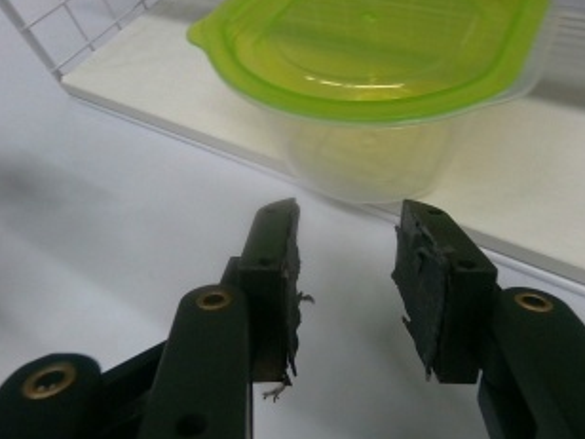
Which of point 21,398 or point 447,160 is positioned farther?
point 447,160

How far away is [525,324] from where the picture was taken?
0.066 meters

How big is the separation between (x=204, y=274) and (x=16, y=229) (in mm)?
105

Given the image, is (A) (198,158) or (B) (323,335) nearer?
(B) (323,335)

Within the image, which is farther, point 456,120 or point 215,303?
point 456,120

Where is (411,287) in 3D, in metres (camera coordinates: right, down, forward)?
(0.027, 0.016, 0.094)

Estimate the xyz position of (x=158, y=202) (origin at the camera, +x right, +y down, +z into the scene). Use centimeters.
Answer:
(-6.5, -0.8, 20.1)

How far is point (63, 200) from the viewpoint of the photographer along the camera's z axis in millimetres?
211

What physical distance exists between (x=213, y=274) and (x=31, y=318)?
79mm

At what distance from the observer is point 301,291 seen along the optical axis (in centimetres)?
16.4

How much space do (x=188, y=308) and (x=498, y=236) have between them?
121 mm

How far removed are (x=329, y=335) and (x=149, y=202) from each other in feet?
0.361

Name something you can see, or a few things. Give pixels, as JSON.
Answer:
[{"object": "container", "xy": [371, 75]}]

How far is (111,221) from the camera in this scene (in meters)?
0.199

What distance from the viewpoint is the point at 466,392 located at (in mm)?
134

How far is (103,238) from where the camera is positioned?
0.194 metres

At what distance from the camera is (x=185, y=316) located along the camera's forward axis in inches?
2.76

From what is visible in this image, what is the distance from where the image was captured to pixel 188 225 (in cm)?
19.1
